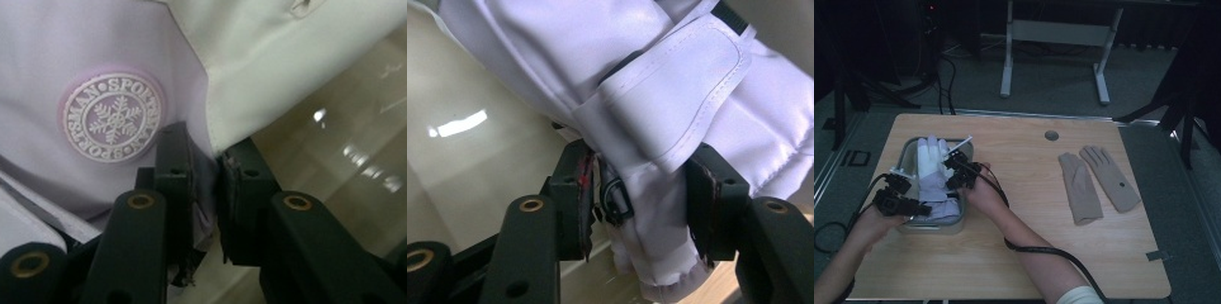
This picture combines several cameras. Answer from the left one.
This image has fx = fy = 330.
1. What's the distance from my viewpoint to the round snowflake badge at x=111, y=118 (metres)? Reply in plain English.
Measured from the camera, the round snowflake badge at x=111, y=118 is 0.085 metres away.
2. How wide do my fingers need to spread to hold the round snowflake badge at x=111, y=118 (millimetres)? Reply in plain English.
For the round snowflake badge at x=111, y=118, the width is 26 millimetres.
